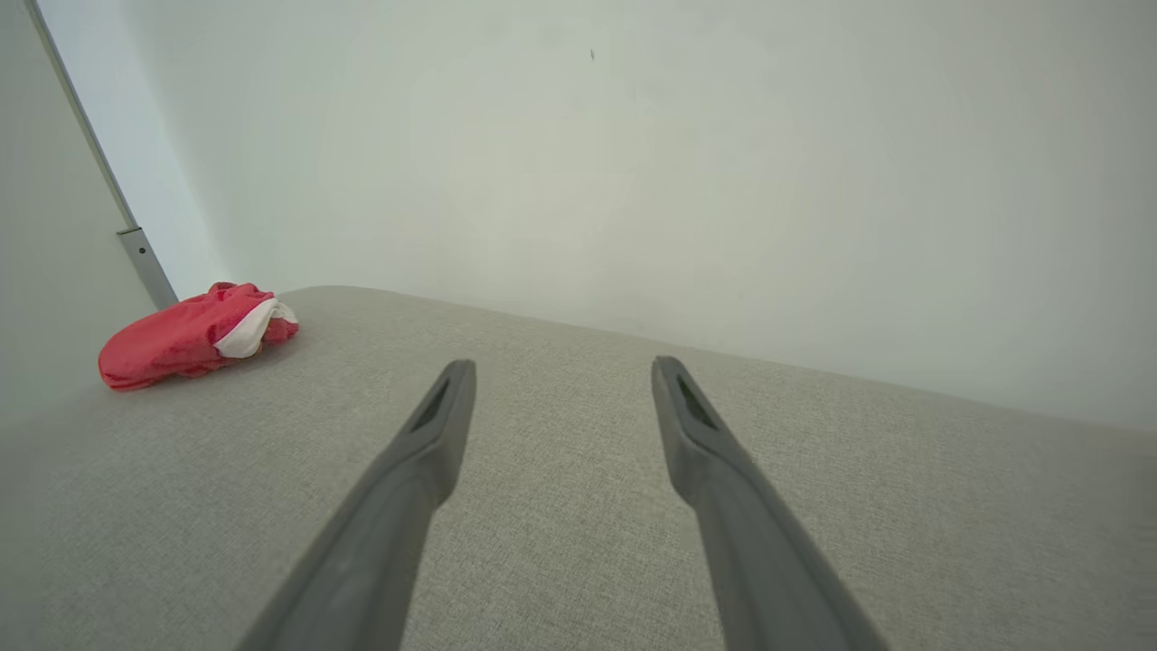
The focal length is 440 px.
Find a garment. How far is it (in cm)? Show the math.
Position in the image: (185, 336)
Edge pixels: (101, 377), (278, 300)
Span in pixels = √((278 - 101)² + (377 - 300)²) = 193 px
Actual span ≈ 16.7 cm
Distance from the camera = focal length · actual span / span in pixels = 440 · 16.7 / 193 = 38.1 cm
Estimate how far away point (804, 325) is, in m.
0.49
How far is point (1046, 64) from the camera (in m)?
0.33
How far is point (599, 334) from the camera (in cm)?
42.4
